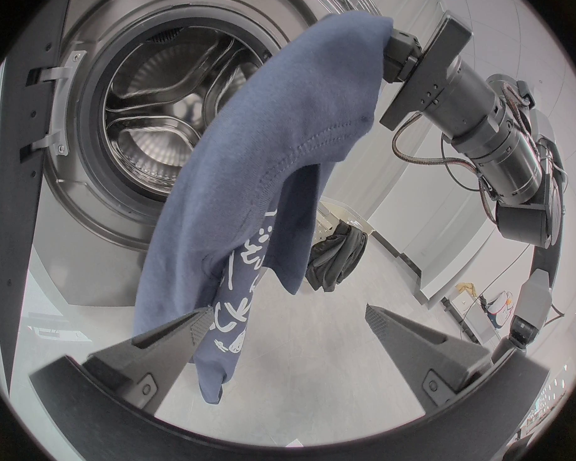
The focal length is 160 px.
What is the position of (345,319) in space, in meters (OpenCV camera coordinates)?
(0.285, 0.441, 0.720)

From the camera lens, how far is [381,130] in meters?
1.168

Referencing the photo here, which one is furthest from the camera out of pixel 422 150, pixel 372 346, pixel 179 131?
pixel 422 150

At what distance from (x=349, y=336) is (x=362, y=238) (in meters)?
0.465

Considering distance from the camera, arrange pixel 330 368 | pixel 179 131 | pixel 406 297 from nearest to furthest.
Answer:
1. pixel 179 131
2. pixel 330 368
3. pixel 406 297

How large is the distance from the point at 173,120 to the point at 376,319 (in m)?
0.566

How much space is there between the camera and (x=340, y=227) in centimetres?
62.4

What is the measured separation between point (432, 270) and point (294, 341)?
1971 mm

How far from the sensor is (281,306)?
0.616 meters

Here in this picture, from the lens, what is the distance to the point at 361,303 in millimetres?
892

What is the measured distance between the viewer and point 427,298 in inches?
48.87

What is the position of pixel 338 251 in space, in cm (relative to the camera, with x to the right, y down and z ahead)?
(20.3, 8.3, 63.9)

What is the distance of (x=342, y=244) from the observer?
0.620 metres

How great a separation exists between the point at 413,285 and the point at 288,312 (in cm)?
184.4

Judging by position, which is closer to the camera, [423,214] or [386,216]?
[423,214]

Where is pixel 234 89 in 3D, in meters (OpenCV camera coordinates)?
(-0.157, -0.419, 0.371)

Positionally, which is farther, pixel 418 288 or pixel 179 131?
pixel 418 288

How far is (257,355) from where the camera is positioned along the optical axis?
0.418 m

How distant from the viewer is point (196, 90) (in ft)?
1.035

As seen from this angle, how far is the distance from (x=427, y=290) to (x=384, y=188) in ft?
4.398

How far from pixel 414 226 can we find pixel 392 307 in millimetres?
1420

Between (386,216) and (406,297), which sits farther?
(386,216)

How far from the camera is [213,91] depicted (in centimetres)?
34.4
